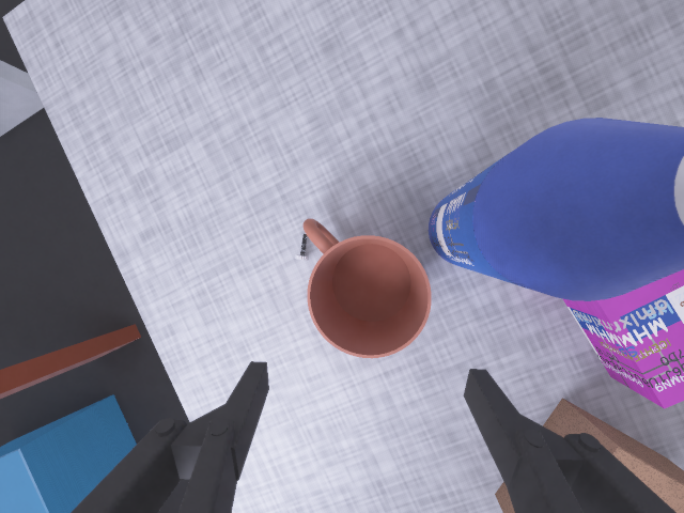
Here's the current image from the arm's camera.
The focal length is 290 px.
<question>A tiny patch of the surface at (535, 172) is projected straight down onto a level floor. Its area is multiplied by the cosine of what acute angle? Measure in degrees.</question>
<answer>64</answer>
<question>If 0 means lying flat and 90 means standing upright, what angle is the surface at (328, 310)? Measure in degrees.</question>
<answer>86</answer>
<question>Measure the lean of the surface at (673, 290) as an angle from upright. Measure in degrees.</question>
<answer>90</answer>
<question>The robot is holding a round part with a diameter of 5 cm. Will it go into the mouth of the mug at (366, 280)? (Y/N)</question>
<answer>Y.</answer>
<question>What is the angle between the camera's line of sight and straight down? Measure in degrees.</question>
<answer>8</answer>
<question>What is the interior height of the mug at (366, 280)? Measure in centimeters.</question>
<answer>7</answer>
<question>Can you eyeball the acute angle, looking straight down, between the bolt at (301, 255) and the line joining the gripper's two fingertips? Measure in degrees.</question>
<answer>83</answer>
